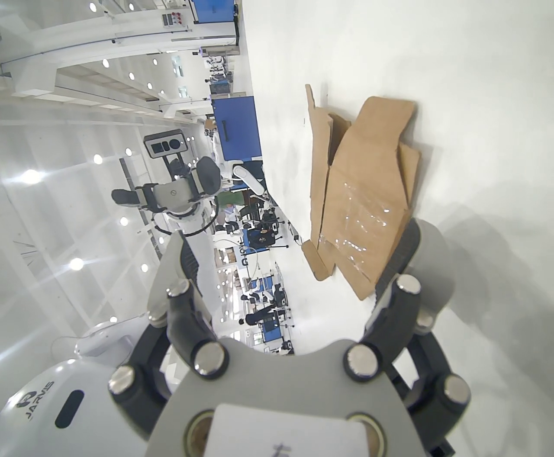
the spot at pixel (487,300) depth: 9 centimeters
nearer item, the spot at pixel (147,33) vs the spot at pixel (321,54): the spot at pixel (321,54)
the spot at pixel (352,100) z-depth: 17 centimeters
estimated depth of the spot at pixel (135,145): 553 centimeters
